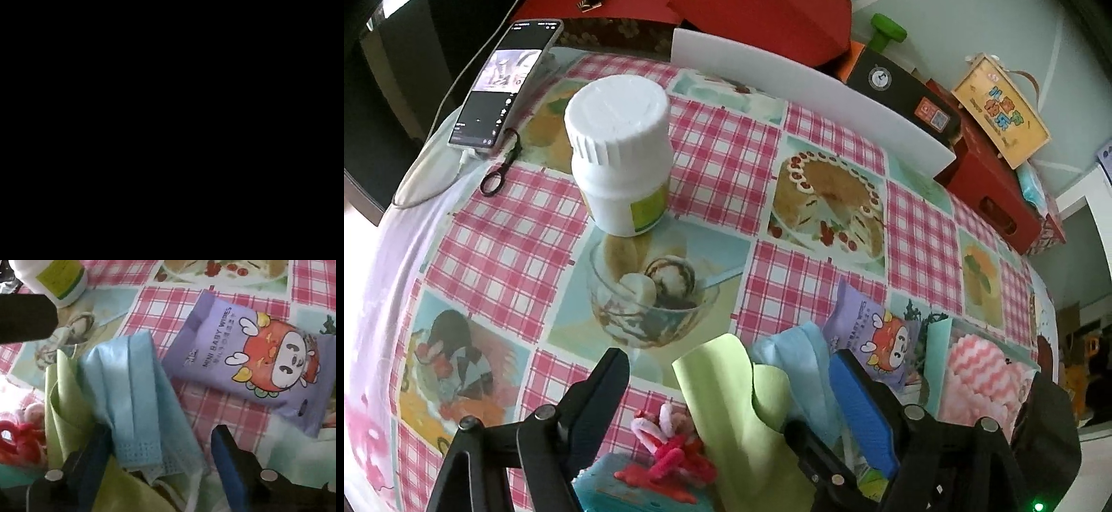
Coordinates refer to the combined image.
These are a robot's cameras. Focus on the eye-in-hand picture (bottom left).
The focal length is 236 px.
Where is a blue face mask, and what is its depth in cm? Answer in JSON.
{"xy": [139, 401], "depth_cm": 11.5}
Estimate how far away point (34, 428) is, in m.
0.144
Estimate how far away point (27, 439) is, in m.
0.134
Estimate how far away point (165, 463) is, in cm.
11.7
